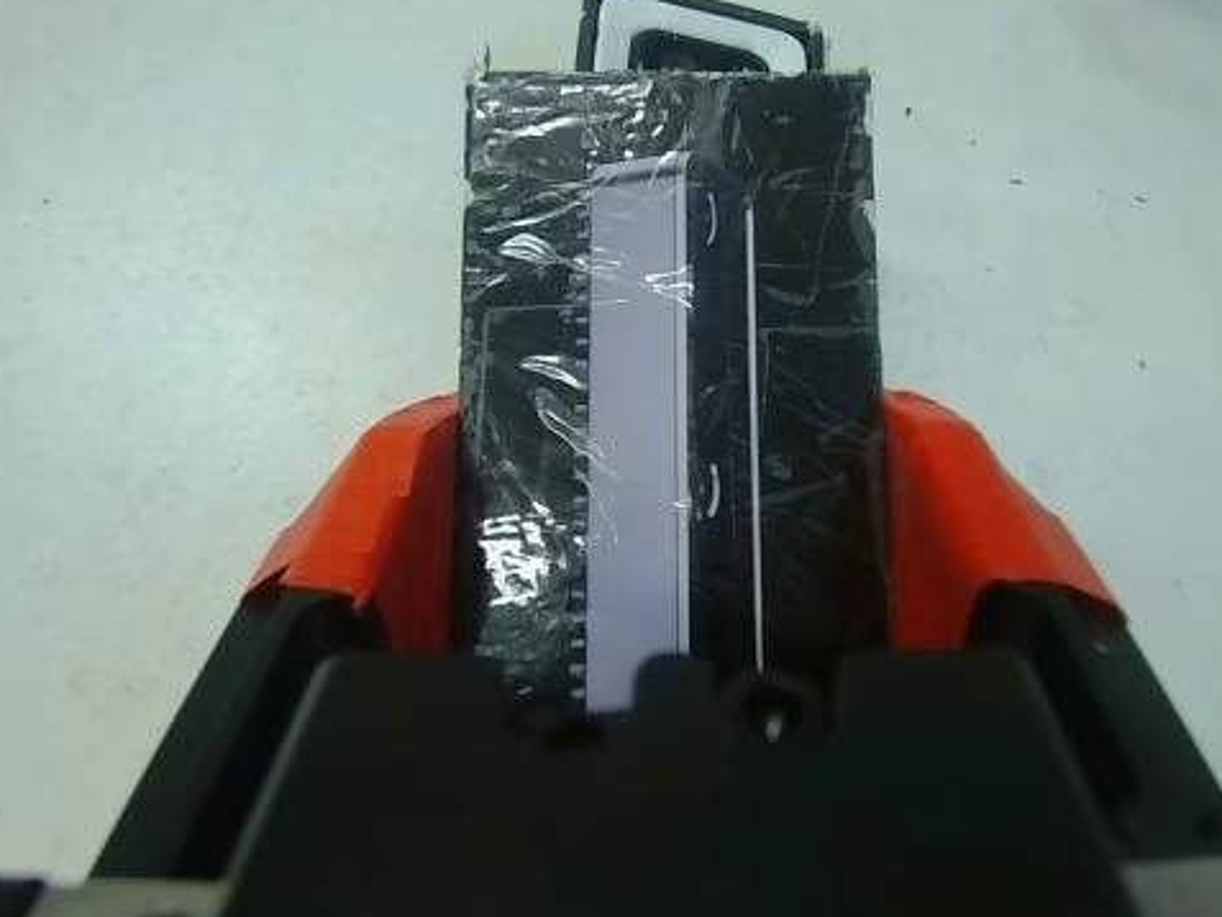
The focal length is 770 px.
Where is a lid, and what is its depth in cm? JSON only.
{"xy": [672, 354], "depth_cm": 10.6}
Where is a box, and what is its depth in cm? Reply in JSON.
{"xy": [692, 29], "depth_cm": 16.8}
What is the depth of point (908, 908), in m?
0.043
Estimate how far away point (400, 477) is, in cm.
9.6
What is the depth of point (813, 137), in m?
0.113
